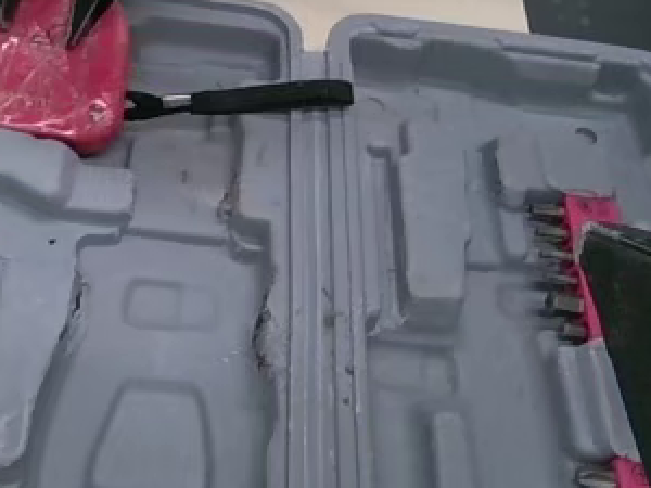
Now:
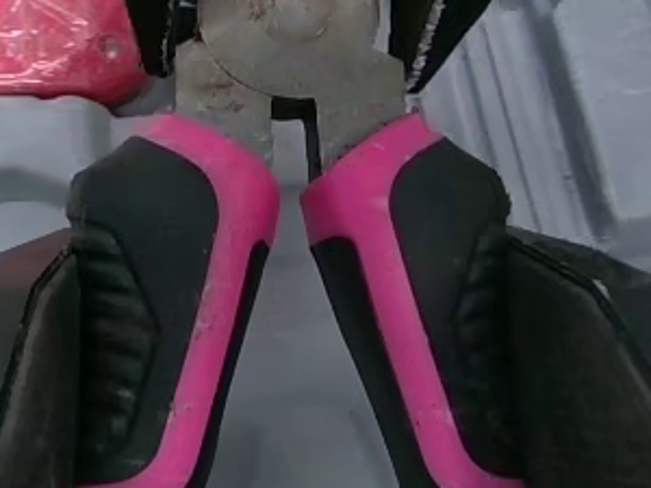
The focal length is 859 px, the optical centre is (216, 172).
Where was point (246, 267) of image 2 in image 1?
moved
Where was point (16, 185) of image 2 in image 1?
[3, 190]
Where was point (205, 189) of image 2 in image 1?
moved
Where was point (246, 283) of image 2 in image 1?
moved
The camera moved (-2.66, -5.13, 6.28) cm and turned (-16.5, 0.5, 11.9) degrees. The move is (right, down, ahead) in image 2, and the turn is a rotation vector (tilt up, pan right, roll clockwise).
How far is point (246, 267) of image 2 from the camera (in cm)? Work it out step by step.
In image 1: it moved, so can't triangulate
Depth ≈ 8.5 cm
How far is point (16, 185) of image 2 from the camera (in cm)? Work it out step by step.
In image 1: (3, 190)
Lens distortion: small
With the camera's turn undone = (3, 190) rotated by (16.5, -0.5, -11.9) degrees = (-29, -15)
Shift in y = -15 − 185 = -200 px
Pixels from centre = -15 − 172 = -187 px
Depth = (focal length × move down − pixels from centre × move ahead) / shift = (859 × (-5.13) − (-187) × 6.28) / (-200) = (-4406.67 − (-1174.36)) / (-200) = -3232.31 / (-200) = 16.2 cm
